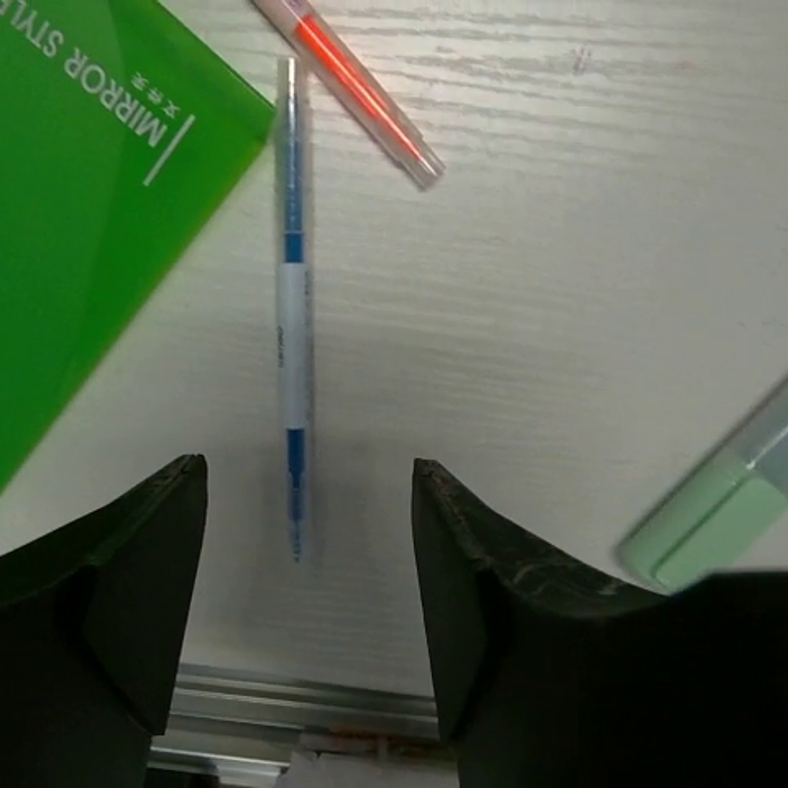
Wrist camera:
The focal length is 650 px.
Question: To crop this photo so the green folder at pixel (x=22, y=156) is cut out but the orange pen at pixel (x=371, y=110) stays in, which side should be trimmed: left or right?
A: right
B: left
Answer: B

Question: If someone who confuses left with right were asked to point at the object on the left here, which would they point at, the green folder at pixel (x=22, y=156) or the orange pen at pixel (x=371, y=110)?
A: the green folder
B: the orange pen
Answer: B

